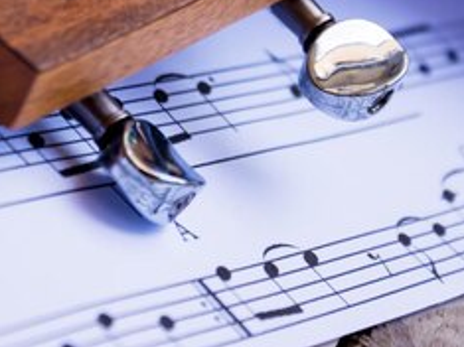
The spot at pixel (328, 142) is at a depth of 12 inches.
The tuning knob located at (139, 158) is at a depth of 10 inches.
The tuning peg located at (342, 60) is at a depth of 11 inches.
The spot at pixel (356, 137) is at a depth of 12 inches.
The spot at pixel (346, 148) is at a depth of 12 inches.
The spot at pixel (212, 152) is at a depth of 11 inches.
